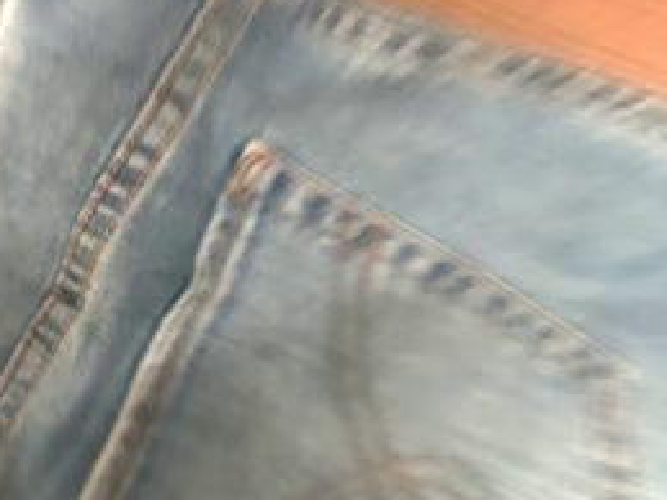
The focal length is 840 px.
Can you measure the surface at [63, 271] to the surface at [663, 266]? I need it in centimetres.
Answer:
17.1
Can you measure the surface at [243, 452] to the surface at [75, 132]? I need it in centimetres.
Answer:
10.6
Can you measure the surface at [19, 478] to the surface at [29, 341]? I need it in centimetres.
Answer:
4.2
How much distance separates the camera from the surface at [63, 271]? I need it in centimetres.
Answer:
24.2
